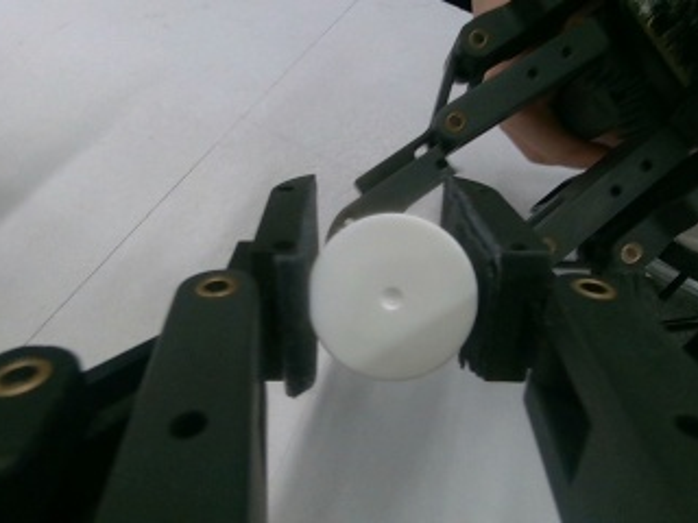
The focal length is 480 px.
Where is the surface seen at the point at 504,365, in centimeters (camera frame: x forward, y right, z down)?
(8.8, 2.9, 1.9)

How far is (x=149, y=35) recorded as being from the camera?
26.5 cm

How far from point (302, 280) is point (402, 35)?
12.30 inches

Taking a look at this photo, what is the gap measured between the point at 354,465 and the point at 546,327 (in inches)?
4.16

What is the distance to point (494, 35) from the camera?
129 millimetres

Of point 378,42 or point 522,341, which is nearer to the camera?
point 522,341

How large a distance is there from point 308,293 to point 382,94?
0.235 metres

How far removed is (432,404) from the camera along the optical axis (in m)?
0.181

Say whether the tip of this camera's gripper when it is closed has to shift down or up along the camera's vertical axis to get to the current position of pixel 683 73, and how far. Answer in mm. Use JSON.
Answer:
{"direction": "up", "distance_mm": 44}

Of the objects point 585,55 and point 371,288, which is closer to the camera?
point 371,288

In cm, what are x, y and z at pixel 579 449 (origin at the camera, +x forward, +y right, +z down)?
(6.9, 3.4, 2.8)

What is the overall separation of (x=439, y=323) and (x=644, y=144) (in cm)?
8.5

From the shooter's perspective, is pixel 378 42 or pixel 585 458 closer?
pixel 585 458

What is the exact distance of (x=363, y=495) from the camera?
0.155m

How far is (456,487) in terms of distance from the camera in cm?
16.5

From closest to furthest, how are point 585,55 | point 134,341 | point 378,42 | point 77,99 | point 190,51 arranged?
point 585,55 → point 134,341 → point 77,99 → point 190,51 → point 378,42

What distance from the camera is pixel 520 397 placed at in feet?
0.633

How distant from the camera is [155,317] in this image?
0.560ft

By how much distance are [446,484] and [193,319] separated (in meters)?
0.130

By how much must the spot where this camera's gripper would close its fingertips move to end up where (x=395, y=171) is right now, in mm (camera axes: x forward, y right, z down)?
(17, 8, -19)

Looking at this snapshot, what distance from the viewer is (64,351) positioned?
0.064 meters

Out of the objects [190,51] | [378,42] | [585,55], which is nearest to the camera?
[585,55]

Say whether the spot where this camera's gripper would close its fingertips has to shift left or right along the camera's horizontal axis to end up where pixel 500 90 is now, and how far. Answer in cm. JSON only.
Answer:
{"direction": "right", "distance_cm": 3.7}

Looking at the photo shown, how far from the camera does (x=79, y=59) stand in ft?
0.778

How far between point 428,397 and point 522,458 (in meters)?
0.041

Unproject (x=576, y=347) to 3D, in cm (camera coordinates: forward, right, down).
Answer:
(6.7, 3.3, 1.2)

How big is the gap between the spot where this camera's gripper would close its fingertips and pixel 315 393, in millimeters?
83
